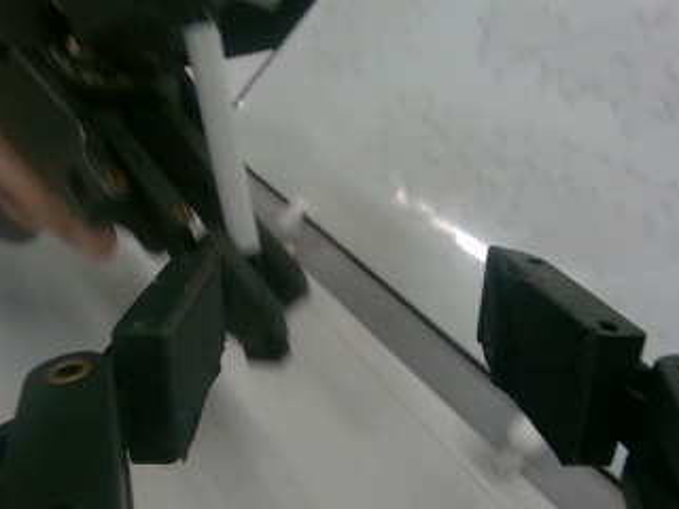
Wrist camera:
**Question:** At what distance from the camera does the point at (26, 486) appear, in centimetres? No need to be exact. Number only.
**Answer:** 4

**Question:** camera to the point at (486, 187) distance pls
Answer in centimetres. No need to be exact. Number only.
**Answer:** 24

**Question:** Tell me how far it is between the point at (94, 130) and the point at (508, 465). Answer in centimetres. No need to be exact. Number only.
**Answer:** 21

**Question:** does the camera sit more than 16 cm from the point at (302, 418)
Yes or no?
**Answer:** yes

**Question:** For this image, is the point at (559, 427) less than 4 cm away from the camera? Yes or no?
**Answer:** no

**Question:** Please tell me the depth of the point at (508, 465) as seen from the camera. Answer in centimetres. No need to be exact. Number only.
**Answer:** 21

